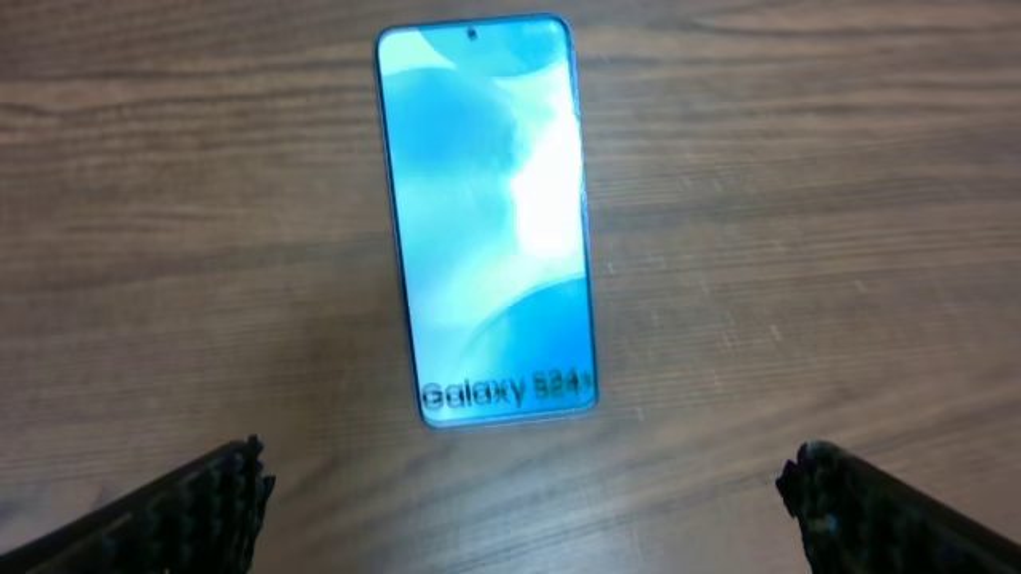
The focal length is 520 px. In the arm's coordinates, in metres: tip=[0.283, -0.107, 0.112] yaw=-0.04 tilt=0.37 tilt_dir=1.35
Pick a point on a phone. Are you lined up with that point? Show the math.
Phone: pixel (476, 82)
Spot straight below the gripper: (489, 344)
Error right in the picture: about -0.006 m
Error up in the picture: about 0.102 m
Picture right, in the arm's axes = (cos(yaw), sin(yaw)) = (cos(-0.04), sin(-0.04)) = (0.999, -0.040)
Picture up, in the arm's axes = (-sin(yaw), cos(yaw)) = (0.040, 0.999)
Move = error right * picture right + error up * picture up = -0.006 * (0.999, -0.040) + 0.102 * (0.040, 0.999) = (-0.002, 0.102) m
Goal = tip + move = (0.283, -0.107) + (-0.002, 0.102) = (0.281, -0.005) m
Length of the move = sqrt((-0.002)^2 + 0.102^2) = 0.102 m
Lined up (within 0.02 m)? 0.102 >= 0.02, so no
